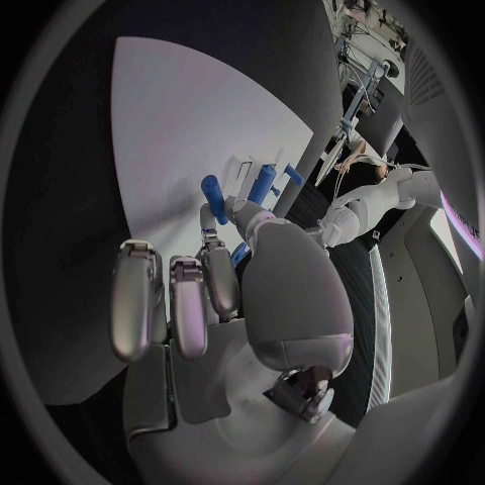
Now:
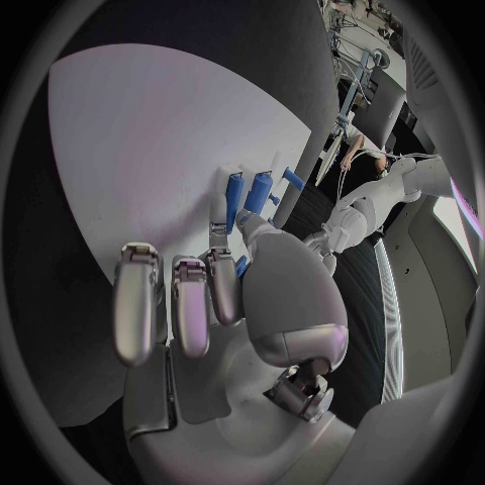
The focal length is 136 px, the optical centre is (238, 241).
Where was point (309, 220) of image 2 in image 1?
[306, 218]
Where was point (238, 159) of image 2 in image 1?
[248, 150]
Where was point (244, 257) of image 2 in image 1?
[242, 244]
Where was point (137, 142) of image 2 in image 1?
[177, 125]
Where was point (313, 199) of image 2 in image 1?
[312, 199]
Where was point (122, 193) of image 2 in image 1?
[158, 163]
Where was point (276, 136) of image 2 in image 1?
[281, 135]
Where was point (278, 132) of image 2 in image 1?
[283, 132]
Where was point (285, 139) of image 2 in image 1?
[289, 138]
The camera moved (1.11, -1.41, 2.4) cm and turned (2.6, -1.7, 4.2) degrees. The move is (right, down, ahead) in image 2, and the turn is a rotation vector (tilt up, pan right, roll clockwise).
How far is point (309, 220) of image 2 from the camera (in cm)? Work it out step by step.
In image 1: (306, 218)
Lens distortion: too large to triangulate
Depth by eye ≈ 149.1 cm
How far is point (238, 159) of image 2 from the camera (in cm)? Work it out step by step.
In image 1: (248, 150)
Lens distortion: too large to triangulate
Depth by eye ≈ 13.2 cm
